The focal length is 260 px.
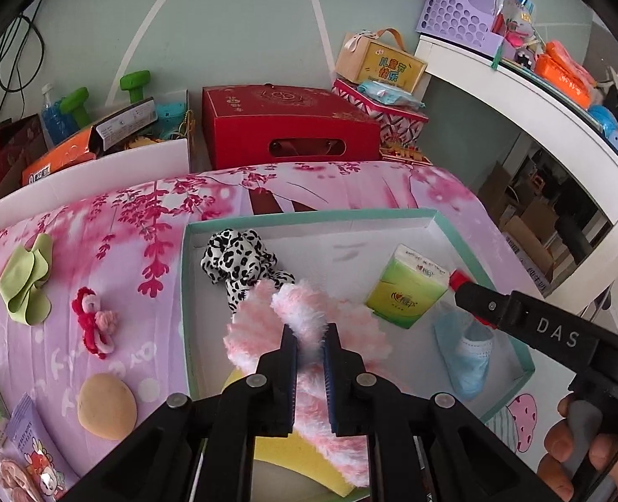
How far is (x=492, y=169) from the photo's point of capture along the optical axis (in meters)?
1.260

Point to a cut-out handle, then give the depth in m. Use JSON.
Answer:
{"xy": [307, 147], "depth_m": 0.425}

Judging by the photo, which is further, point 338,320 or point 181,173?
point 181,173

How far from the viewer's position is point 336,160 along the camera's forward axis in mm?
461

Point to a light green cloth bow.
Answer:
(26, 286)

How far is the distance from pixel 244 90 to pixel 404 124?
14.96 inches

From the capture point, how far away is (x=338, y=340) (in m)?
0.102

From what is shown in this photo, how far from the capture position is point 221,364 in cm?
15.9

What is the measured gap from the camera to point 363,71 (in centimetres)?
49.5

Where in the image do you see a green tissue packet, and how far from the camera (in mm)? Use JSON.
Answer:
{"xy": [409, 298], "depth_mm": 178}

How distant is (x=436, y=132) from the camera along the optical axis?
2.921 feet

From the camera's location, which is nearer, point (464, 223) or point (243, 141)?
point (464, 223)

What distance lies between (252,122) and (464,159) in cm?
118.6

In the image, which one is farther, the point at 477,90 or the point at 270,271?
the point at 477,90

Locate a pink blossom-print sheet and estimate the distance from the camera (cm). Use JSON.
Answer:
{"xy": [112, 229], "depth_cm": 21.3}

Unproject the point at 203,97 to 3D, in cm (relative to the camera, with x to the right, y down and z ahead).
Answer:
(-23.2, -34.3, 46.1)

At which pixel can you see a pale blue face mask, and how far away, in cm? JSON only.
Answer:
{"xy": [467, 356], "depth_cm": 14.7}

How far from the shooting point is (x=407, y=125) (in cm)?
55.1

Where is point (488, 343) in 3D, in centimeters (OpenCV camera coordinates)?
(12.1, 6.0, 13.3)

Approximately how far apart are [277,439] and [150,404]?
0.306 ft

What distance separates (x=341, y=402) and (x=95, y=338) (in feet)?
0.582

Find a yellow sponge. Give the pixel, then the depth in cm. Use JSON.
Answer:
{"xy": [292, 455], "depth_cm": 10.5}

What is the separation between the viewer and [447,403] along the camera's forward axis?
0.059 meters
